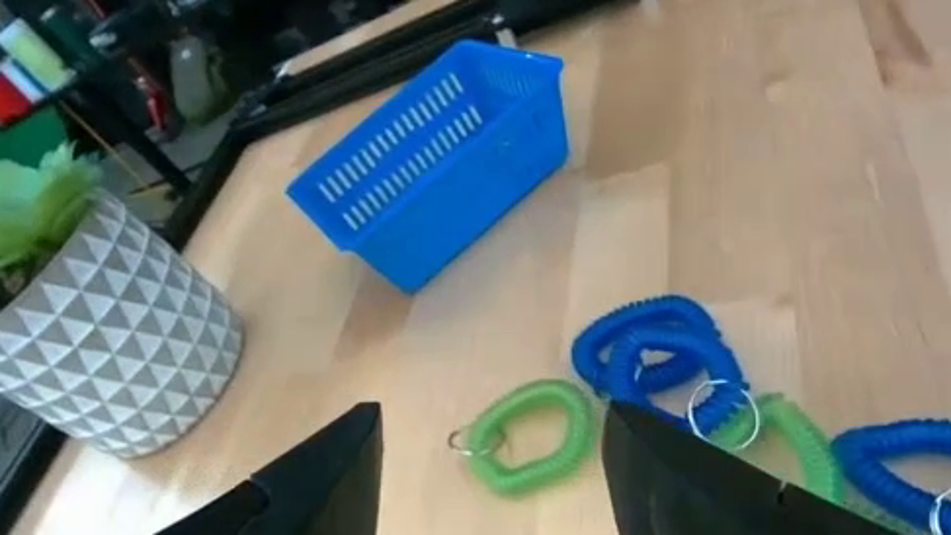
> Left or right: where is the green keychain at column 537, row 436 relative to the jaws? Use a full sentence.
In this image, the green keychain at column 537, row 436 sits on the gripper's right.
> What is the projected distance from the fingertips to the green keychain at column 537, row 436 along the approach direction? Use a full sentence.
The forward distance from the fingertips along the tool axis to the green keychain at column 537, row 436 is 13.8 cm.
